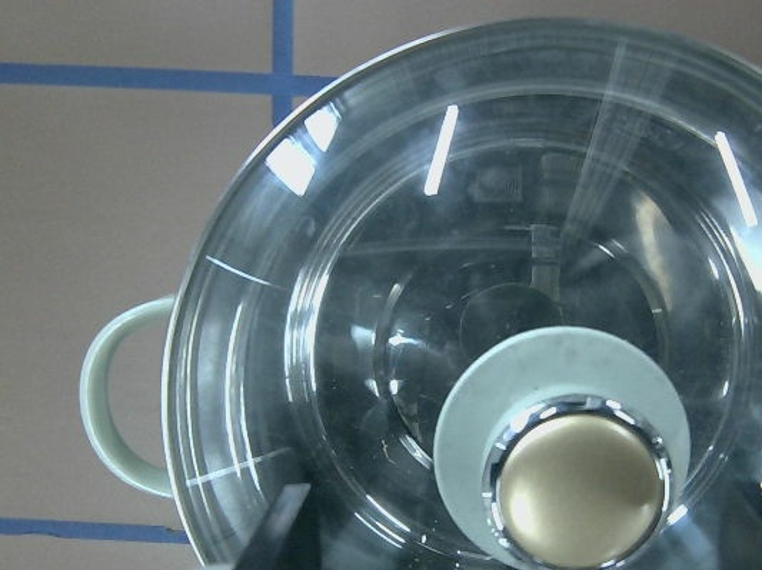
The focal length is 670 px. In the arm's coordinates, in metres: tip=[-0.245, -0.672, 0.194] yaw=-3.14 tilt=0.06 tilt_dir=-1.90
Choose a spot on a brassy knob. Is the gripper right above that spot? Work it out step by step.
Brassy knob: at (579, 493)
Where the gripper would land: (517, 502)
Gap right in the picture ≈ 0.014 m
Gap up in the picture ≈ 0.005 m
Picture right, in the arm's axes = (cos(yaw), sin(yaw)) = (cos(-3.14), sin(-3.14)) = (-1.000, -0.002)
Picture up, in the arm's axes = (-sin(yaw), cos(yaw)) = (0.002, -1.000)
Move = gap right * picture right + gap up * picture up = 0.014 * (-1.000, -0.002) + 0.005 * (0.002, -1.000) = (-0.014, -0.005) m
Goal = tip + move = (-0.245, -0.672) + (-0.014, -0.005) = (-0.259, -0.677) m
Distance to move = sqrt((-0.014)^2 + (-0.005)^2) = 0.015 m
Lined up (within 0.02 m)? 0.015 < 0.02, so yes
